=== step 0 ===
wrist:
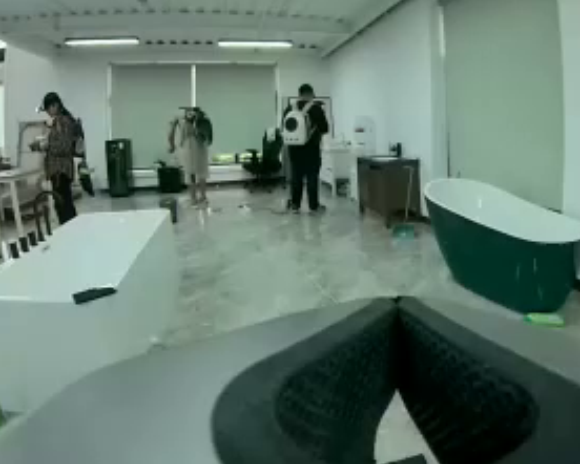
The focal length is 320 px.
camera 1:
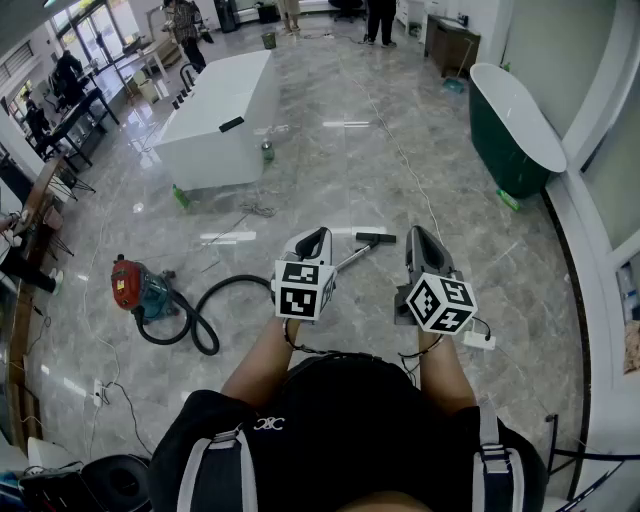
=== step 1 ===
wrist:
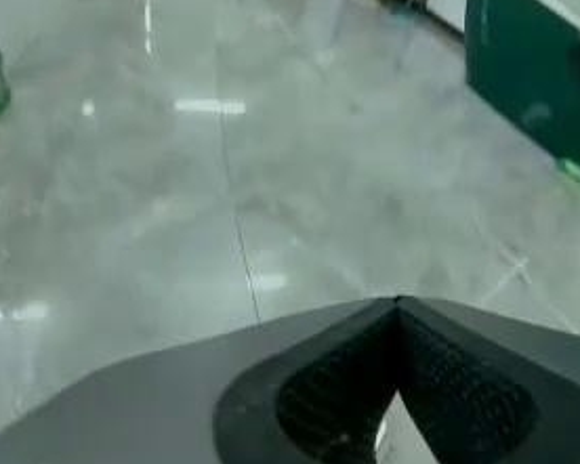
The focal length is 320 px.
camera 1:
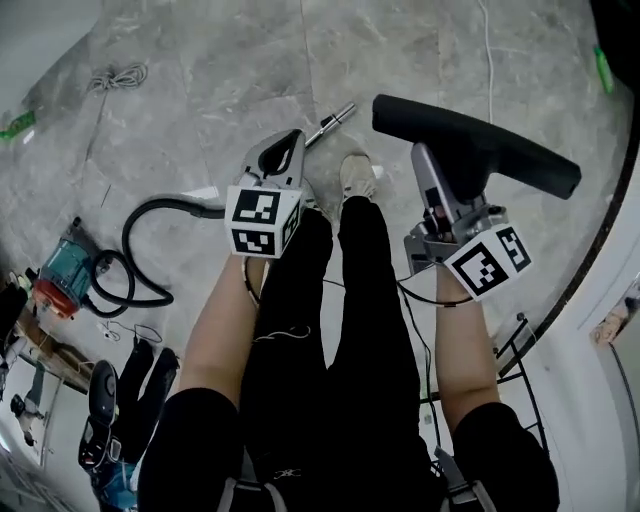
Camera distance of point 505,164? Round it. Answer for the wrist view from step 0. roughly 2.4 m
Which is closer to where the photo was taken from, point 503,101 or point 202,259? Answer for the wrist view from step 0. point 503,101
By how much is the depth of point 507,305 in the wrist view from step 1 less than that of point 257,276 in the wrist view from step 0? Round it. 2.2 m
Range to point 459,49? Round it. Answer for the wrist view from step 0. roughly 2.6 m
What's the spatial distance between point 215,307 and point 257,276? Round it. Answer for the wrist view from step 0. roughly 0.5 m
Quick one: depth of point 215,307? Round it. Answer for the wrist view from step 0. roughly 2.3 m
